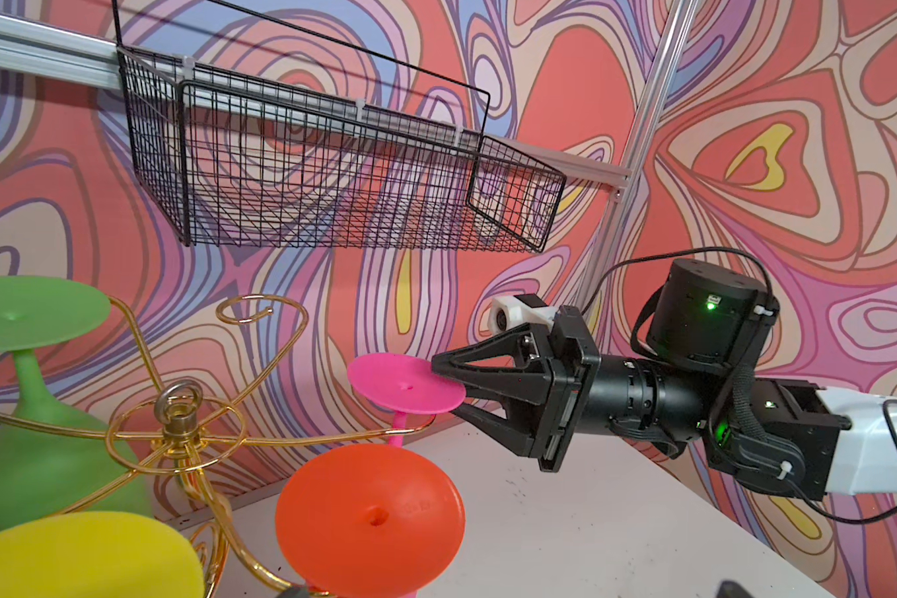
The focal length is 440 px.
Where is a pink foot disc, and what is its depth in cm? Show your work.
Location: (405, 392)
Opposite edges: (348, 375), (465, 392)
Span in pixels = sqrt((465 - 348)**2 + (392 - 375)**2) = 118 px
Real span ~ 7.5 cm
Depth = focal length * real span / span in pixels = 440 * 7.5 / 118 = 28.0 cm
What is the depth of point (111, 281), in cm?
41.6
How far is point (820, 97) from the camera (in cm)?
65.5
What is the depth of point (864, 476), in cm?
29.3
